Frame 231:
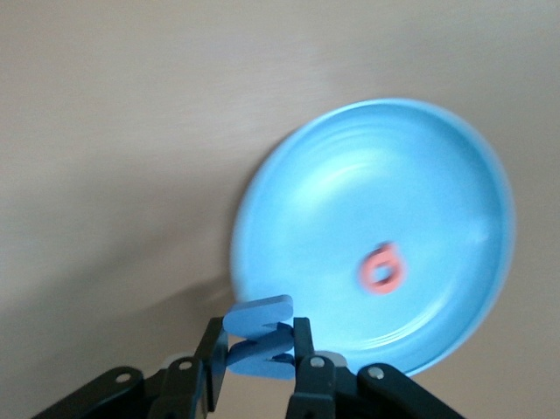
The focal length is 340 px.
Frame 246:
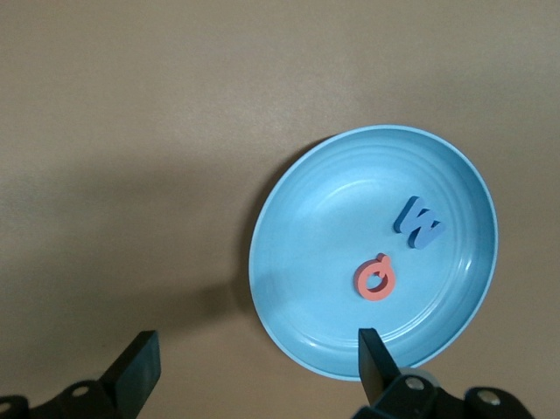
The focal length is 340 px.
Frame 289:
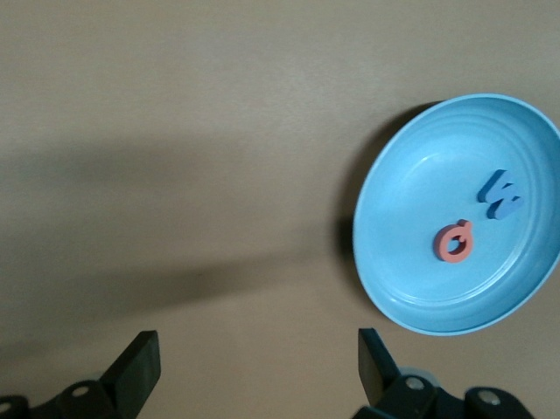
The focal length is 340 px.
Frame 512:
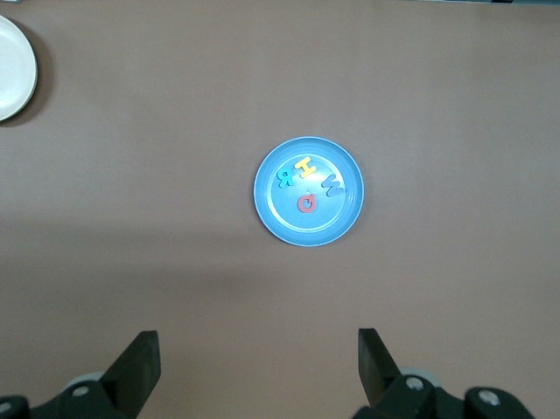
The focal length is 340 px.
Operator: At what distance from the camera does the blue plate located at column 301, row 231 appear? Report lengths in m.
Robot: 0.628
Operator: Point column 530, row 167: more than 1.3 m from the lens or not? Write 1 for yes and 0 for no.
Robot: 0
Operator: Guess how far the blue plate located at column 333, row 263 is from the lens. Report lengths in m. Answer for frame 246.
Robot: 0.268
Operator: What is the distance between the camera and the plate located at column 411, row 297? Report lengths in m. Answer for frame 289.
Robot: 0.295
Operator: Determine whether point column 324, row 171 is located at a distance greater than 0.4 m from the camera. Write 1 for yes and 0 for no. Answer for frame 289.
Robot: 0
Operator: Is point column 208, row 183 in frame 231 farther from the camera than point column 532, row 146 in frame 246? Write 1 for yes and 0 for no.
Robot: 0
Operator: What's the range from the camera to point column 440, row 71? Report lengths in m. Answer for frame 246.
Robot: 0.262
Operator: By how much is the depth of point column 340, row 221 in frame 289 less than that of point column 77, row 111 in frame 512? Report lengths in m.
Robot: 0.353
